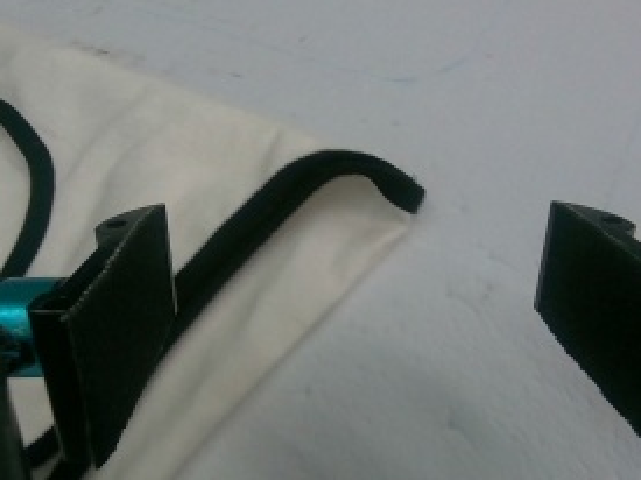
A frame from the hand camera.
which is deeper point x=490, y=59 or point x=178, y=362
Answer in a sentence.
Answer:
Of point x=490, y=59 and point x=178, y=362, the more distant from the viewpoint is point x=490, y=59.
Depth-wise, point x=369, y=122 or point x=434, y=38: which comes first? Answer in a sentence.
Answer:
The nearer to the camera, of point x=369, y=122 and point x=434, y=38, is point x=369, y=122.
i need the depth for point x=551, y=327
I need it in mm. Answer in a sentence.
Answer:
Point x=551, y=327 lies at roughly 98 mm from the camera.
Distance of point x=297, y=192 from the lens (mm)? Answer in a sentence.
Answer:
Relative to the camera, point x=297, y=192 sits at a depth of 167 mm.
